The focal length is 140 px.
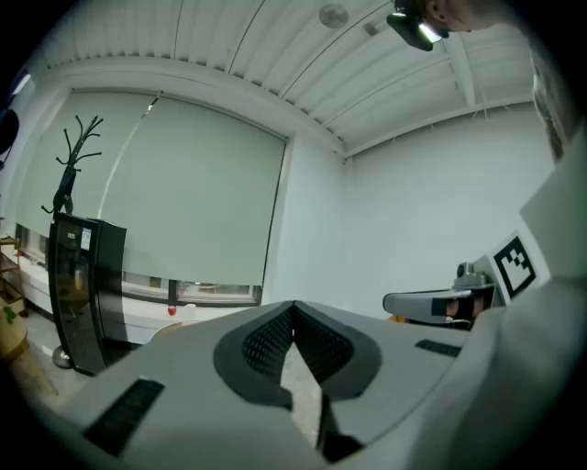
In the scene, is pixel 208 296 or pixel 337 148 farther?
pixel 337 148

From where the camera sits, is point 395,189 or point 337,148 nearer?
point 395,189

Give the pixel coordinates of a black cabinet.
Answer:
(83, 294)

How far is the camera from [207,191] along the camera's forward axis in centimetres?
118.8

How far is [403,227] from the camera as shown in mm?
1339

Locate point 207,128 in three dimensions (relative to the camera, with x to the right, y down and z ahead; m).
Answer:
(-0.944, -1.166, 1.152)

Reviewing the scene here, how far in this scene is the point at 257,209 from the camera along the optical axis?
1.48 meters

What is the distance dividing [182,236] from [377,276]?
6.914 ft

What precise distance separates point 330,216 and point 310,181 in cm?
52.9

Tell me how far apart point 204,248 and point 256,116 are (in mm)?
1660

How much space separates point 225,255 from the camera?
1271mm

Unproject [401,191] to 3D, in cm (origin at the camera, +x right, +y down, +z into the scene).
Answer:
(129.3, -51.9, 139.1)

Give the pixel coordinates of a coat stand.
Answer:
(71, 161)

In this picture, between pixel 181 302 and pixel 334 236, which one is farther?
pixel 334 236

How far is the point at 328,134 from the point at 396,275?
210.5 centimetres

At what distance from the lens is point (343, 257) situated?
6.305 feet

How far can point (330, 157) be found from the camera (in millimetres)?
1916

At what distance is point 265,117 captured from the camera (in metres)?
1.41

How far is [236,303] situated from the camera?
137.7 cm
